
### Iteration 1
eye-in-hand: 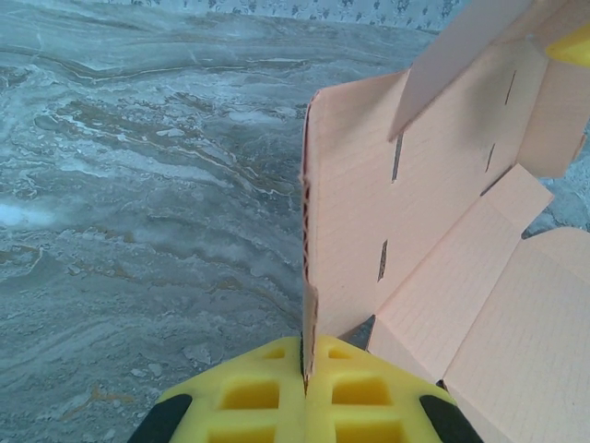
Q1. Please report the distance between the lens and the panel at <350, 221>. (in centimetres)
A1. 10.4 cm


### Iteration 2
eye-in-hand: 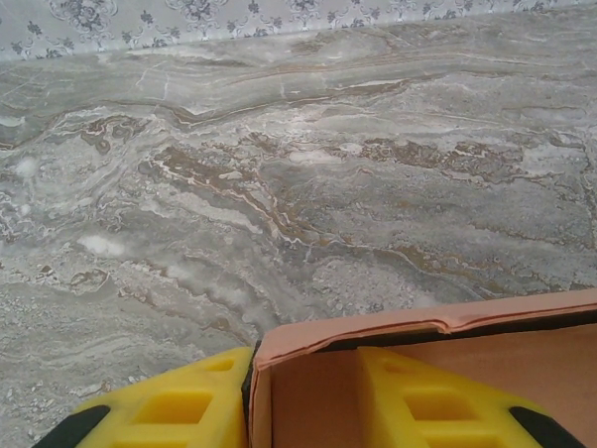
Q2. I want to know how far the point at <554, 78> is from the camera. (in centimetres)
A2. 35.3 cm

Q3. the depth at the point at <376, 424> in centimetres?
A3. 6.8 cm

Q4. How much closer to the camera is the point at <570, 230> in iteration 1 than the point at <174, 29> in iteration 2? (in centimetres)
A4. 16.8 cm

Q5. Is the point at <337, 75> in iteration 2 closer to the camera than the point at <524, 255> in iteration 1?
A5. no

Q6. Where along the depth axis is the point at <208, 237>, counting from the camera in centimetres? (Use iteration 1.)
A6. 17.7 cm

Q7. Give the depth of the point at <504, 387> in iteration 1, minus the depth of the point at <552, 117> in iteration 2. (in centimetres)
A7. -15.9 cm

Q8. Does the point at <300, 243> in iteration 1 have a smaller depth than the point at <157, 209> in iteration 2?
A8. yes

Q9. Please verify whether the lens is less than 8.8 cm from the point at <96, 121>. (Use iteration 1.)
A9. no

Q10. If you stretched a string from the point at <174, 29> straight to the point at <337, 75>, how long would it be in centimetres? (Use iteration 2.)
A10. 20.4 cm

